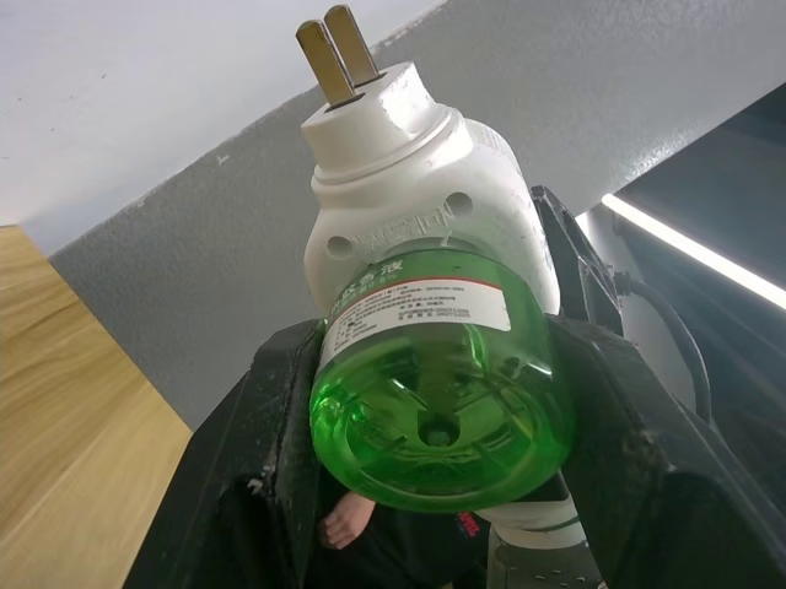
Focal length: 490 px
Input: How wide is the green bottle, for grasping purposes (metres)? Just the number.
Output: 0.037
Input: The green bottle is how far from the camera (metres)? Just the number.
Output: 0.074
